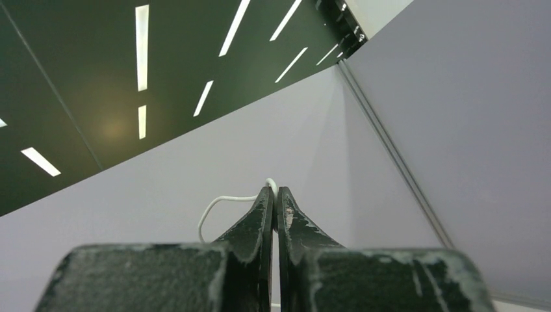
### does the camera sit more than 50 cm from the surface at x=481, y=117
Yep.

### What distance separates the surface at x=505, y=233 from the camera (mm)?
~846 mm.

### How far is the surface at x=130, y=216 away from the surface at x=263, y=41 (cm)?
~278.8 cm.

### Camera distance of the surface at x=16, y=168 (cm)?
~262.4 cm.

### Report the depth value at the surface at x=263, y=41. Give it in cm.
~307.3 cm.

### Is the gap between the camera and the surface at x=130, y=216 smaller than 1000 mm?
Yep.

